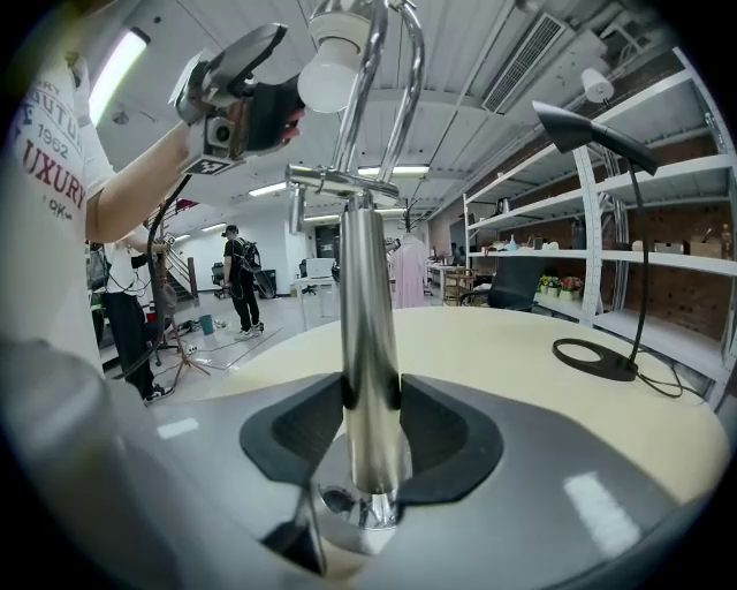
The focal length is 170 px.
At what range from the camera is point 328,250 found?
4.406 meters

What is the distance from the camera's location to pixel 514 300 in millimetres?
1132

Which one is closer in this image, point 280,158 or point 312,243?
point 280,158

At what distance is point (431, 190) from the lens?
3942 millimetres

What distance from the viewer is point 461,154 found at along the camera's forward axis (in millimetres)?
2414

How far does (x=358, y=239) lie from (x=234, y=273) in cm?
265.2

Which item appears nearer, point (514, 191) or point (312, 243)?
point (514, 191)

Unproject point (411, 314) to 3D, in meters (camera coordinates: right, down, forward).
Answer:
(0.161, 0.092, 0.667)

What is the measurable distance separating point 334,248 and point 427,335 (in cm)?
421.0

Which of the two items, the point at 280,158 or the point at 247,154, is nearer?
the point at 247,154

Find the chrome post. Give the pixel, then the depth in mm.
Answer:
[366,300], 89 mm

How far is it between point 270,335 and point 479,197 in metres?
3.582

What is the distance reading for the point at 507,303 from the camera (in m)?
1.190

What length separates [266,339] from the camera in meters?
2.189

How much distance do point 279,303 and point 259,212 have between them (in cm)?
270.4

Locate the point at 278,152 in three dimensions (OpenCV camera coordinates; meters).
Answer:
(-1.490, -2.221, 2.159)

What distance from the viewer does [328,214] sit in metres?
4.115

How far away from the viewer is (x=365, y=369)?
0.093m
